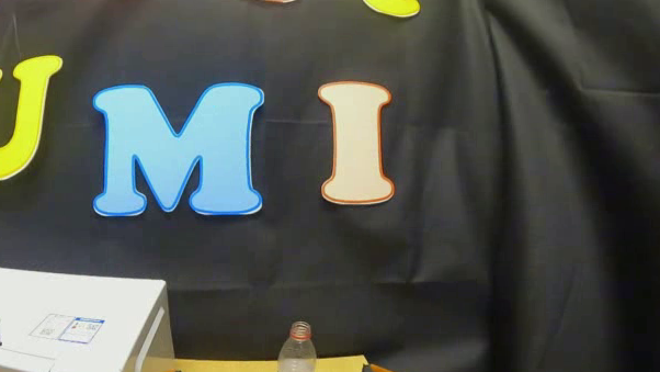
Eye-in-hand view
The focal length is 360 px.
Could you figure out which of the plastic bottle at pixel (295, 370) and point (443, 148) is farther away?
point (443, 148)
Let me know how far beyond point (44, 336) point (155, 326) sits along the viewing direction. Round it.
roughly 15 cm
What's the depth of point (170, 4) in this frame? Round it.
roughly 62 cm
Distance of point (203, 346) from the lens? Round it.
roughly 65 cm
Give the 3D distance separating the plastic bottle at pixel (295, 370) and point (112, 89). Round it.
roughly 69 cm
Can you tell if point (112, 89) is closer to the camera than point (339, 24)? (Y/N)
Y
